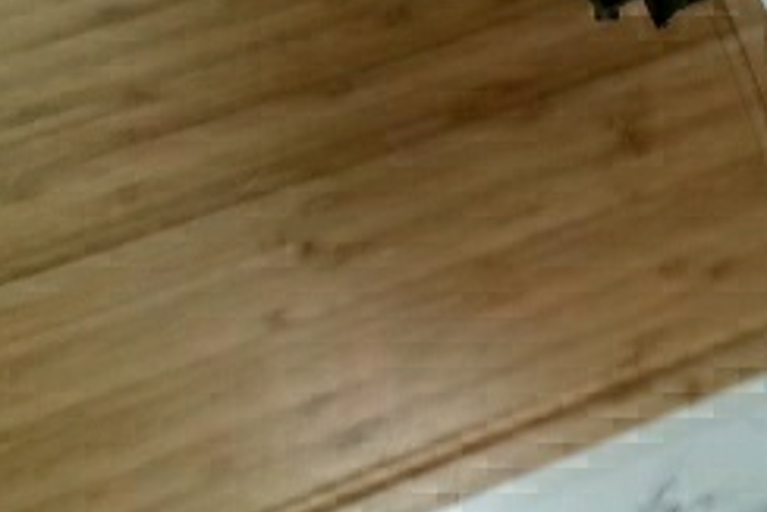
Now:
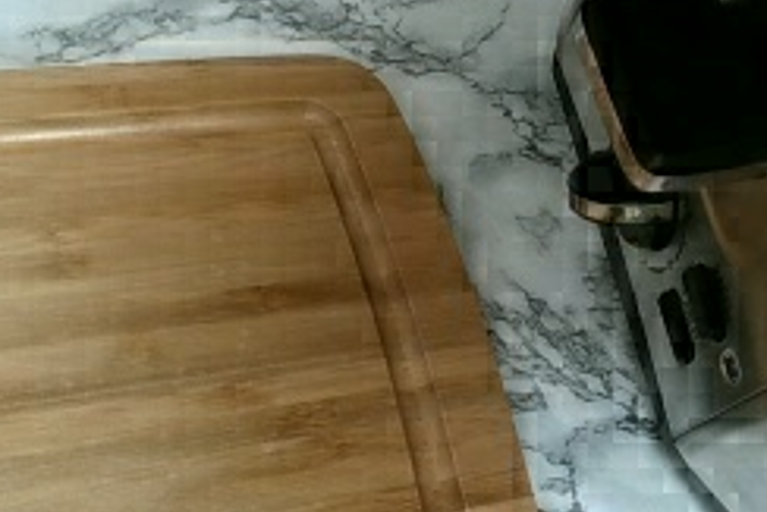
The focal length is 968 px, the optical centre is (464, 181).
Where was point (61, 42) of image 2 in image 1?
out of view
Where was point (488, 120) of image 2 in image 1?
out of view
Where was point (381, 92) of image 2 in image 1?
out of view
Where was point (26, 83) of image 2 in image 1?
out of view
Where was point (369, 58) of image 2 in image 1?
out of view
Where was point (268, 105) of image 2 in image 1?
out of view
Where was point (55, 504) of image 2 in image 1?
out of view
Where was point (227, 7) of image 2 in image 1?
out of view
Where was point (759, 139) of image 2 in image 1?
out of view
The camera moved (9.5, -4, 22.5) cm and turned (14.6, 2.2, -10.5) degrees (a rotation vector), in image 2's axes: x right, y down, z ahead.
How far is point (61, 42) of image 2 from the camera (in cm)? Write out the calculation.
Match in image 1: out of view, so can't triangulate
Estimated depth ≈ 27.2 cm
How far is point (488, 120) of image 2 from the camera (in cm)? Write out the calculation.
Match in image 1: out of view, so can't triangulate
Estimated depth ≈ 28.6 cm
